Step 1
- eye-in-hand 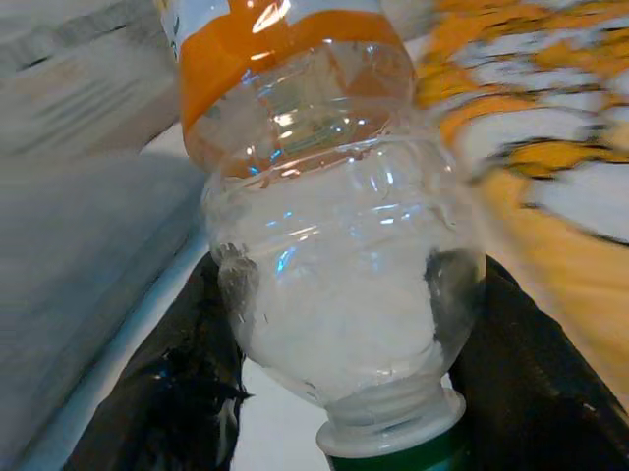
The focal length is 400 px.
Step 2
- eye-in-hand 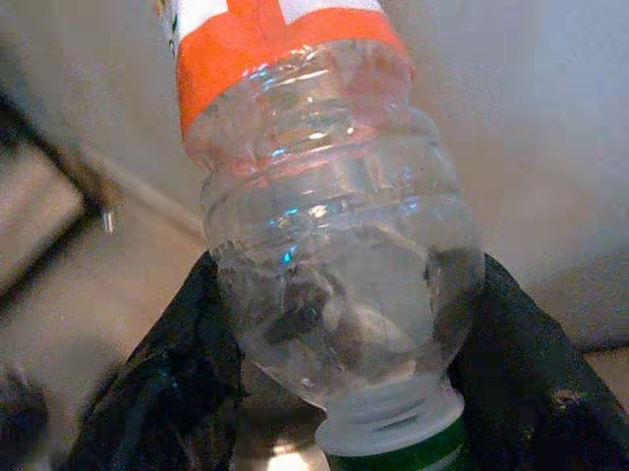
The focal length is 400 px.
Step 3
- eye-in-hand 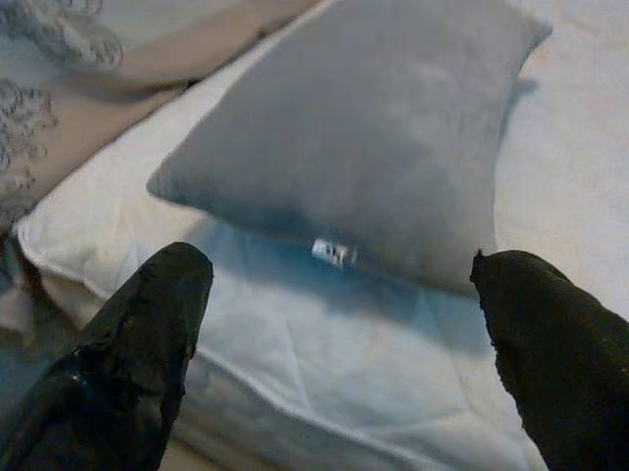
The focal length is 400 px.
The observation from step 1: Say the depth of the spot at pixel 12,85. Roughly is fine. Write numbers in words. Eighty-one centimetres
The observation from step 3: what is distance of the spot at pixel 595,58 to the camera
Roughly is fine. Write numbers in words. Fifty-four centimetres
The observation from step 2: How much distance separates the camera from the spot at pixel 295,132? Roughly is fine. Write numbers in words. Seven centimetres
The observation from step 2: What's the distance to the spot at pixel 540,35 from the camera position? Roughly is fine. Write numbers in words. Fifteen centimetres
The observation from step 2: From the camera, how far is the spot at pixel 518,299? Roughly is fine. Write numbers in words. Seven centimetres
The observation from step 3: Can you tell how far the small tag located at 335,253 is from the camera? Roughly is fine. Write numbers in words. Twenty-six centimetres
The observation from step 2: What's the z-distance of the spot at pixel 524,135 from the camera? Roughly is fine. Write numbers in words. Twenty centimetres
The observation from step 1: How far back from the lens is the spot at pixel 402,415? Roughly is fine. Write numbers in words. Seven centimetres
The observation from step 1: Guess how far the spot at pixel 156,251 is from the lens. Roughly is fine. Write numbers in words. Forty-five centimetres
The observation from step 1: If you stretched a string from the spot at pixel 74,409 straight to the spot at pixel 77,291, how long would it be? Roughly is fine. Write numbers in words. Ten centimetres
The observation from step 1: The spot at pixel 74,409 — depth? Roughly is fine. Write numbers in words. Thirty-five centimetres
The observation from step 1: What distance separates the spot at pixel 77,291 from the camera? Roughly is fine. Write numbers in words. Thirty-six centimetres
